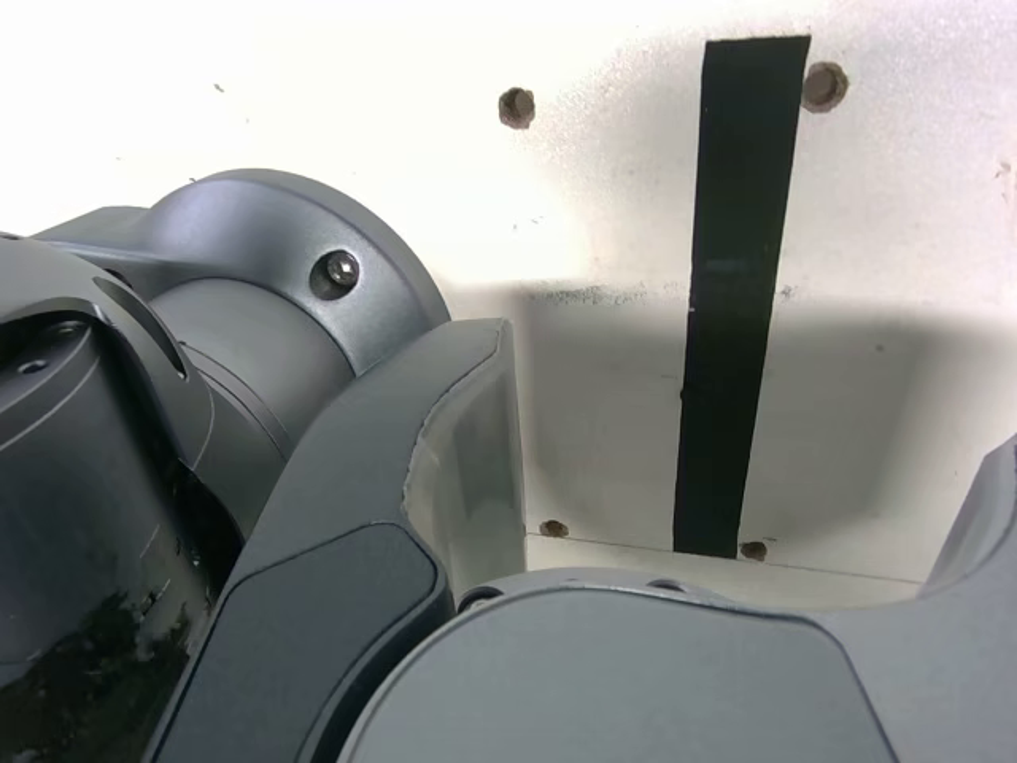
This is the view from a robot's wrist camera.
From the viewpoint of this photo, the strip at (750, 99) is 5.1 inches away.
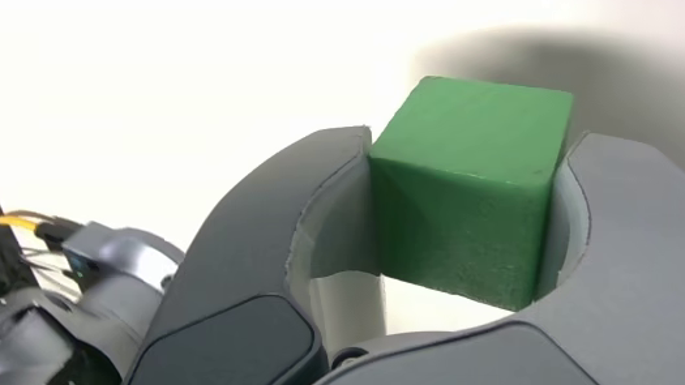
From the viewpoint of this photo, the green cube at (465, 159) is 4.1 inches away.
